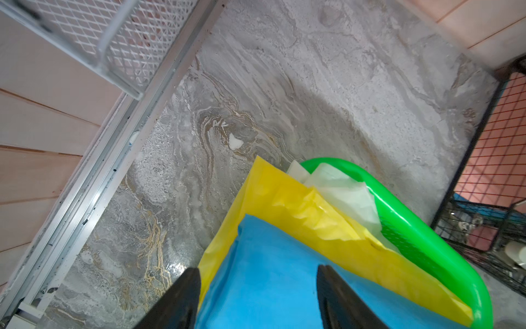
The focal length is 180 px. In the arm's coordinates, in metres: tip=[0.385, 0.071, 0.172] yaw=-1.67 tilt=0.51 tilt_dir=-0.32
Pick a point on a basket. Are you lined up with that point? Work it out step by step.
Basket: pixel (420, 244)
Where the gripper would land: (244, 210)
Error right in the image ≈ 0.175 m
Error up in the image ≈ -0.020 m
Image right, in the arm's axes = (cos(yaw), sin(yaw)) = (cos(-1.67), sin(-1.67)) = (-0.099, -0.995)
Image up, in the arm's axes = (-sin(yaw), cos(yaw)) = (0.995, -0.099)
Move = error right × image right + error up × image up = 0.175 × (-0.099, -0.995) + (-0.020) × (0.995, -0.099) = (-0.037, -0.172) m
New position = tip + move = (0.385, 0.071) + (-0.037, -0.172) = (0.348, -0.101) m
Length of the move = √((-0.037)² + (-0.172)²) = 0.176 m
Lined up (within 0.02 m)? 0.176 ≥ 0.02, so no
